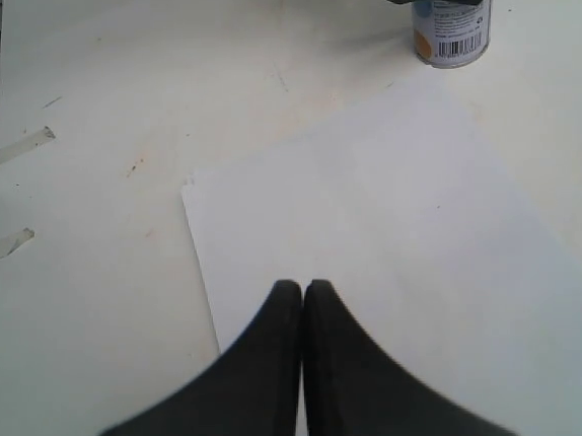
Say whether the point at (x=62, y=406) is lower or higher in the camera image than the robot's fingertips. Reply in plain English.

In the camera image, the point at (x=62, y=406) appears lower than the robot's fingertips.

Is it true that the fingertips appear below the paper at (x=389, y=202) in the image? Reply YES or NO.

YES.

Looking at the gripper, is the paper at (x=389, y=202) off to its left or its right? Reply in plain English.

right

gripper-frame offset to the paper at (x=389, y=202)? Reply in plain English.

It's 6.8cm right, 5.1cm down and 23.1cm forward.

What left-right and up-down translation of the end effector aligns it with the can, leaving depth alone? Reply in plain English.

The move is 11.8cm right and 6.2cm up.

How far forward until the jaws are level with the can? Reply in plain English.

Still 29.4cm.

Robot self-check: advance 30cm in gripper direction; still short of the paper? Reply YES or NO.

NO

